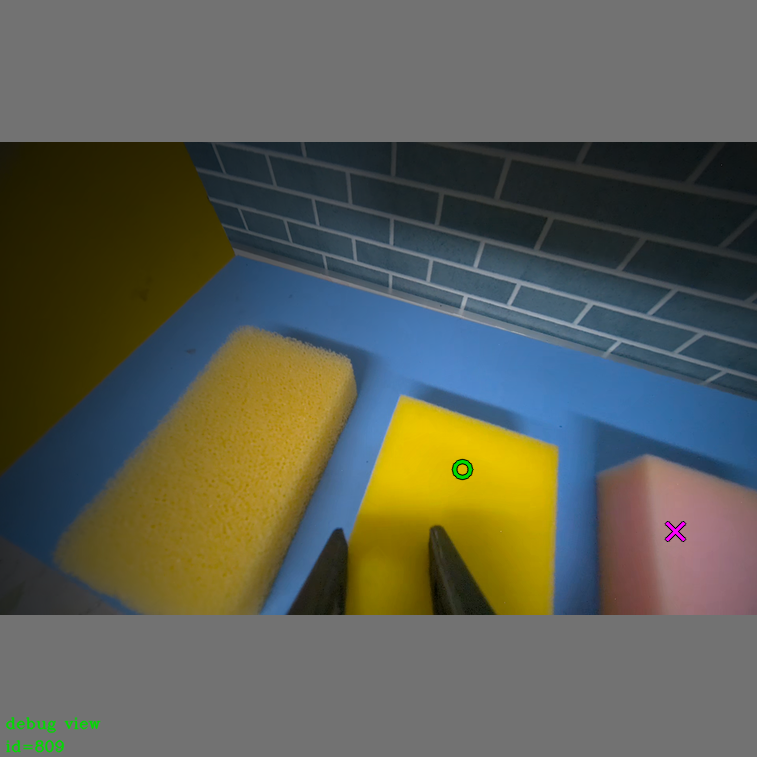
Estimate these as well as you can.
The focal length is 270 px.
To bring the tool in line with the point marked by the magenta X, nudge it right.
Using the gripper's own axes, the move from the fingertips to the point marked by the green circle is 31 mm right, 15 mm up and 18 mm forward.
